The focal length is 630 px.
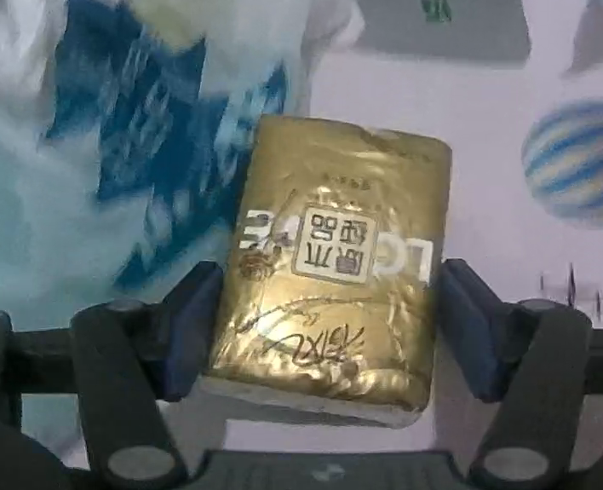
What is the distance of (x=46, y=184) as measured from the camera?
16.0 cm

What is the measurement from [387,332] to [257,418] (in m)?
0.064

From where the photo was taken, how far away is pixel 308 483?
0.061 m

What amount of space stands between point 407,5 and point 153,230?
0.109 metres

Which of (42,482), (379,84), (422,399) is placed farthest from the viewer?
(379,84)

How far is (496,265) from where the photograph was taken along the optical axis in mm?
166

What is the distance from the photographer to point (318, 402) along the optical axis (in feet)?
0.400

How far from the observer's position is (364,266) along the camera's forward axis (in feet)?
0.411

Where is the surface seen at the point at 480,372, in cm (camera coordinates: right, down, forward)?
(2.9, 2.2, 10.1)

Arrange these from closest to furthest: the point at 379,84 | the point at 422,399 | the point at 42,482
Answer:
the point at 42,482
the point at 422,399
the point at 379,84

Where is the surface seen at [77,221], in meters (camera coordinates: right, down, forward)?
(-0.059, -0.005, 0.161)

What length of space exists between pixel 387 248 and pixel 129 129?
0.083 meters

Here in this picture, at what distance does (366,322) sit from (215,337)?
0.029 metres

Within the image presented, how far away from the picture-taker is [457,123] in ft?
0.636

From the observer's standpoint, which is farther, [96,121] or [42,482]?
[96,121]

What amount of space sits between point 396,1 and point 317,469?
170mm

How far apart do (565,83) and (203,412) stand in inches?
5.68

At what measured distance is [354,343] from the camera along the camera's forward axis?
121mm

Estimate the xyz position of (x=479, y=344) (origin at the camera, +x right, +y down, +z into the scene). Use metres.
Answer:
(0.029, 0.017, 0.103)

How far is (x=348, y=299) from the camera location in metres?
0.124

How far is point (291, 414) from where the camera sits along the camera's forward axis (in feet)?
0.549

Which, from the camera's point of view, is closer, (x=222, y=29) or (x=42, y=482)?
(x=42, y=482)

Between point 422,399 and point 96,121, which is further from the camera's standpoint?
point 96,121
